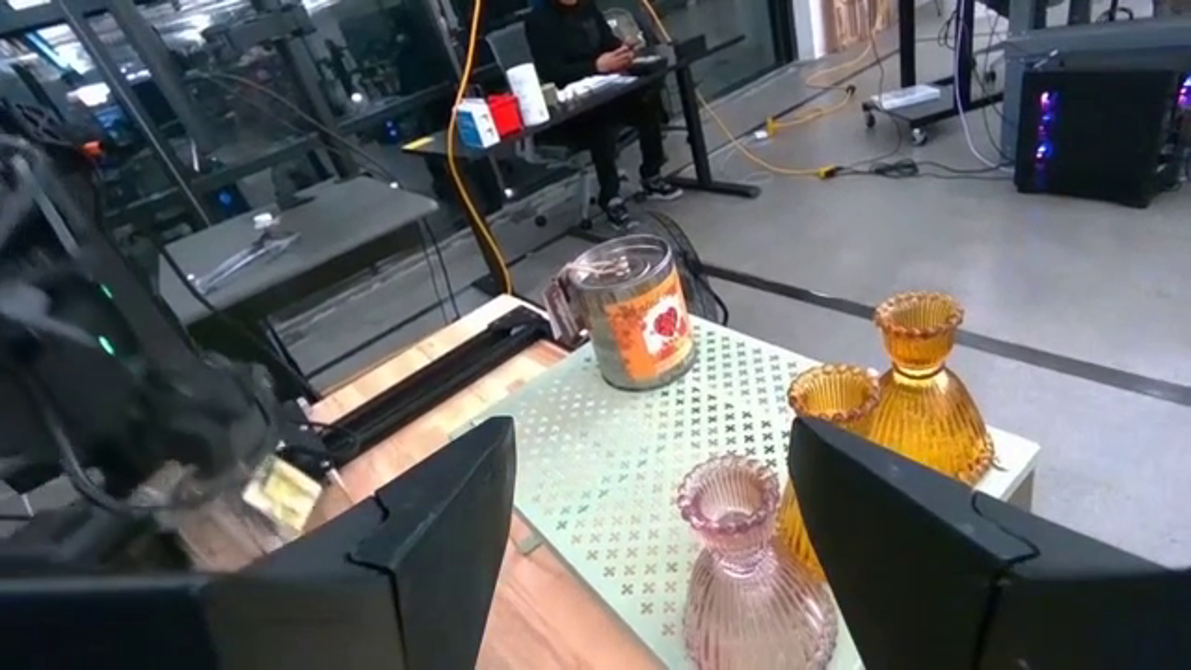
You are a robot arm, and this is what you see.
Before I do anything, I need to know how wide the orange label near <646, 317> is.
5.5 centimeters.

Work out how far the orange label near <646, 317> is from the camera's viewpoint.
41.3 centimeters.

